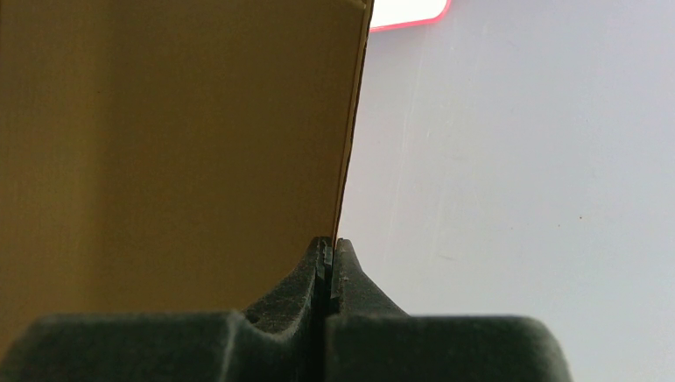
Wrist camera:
<question>At what distance from the camera does the spot at <343, 61> appear? In centimetres, please.</question>
<answer>17.0</answer>
<question>How far from the camera would you say the spot at <38, 45> is? In centimetres, please.</question>
<answer>18.0</answer>
<question>Which is closer to the camera if you compare the spot at <580, 85> and the spot at <309, 24>?</question>
<answer>spot at <309, 24></answer>
<question>How far does the spot at <188, 229> lie from the point of view of this shot? In centimetres, please.</question>
<answer>18.9</answer>
<question>From the camera, how far is the spot at <139, 289>? In centimetres, please.</question>
<answer>19.5</answer>
<question>I want to know how far the spot at <341, 75> is from the camera. In centimetres, please.</question>
<answer>17.1</answer>
<question>What's the spatial distance between the spot at <38, 45> and the spot at <139, 289>? In centimetres, please.</question>
<answer>12.5</answer>
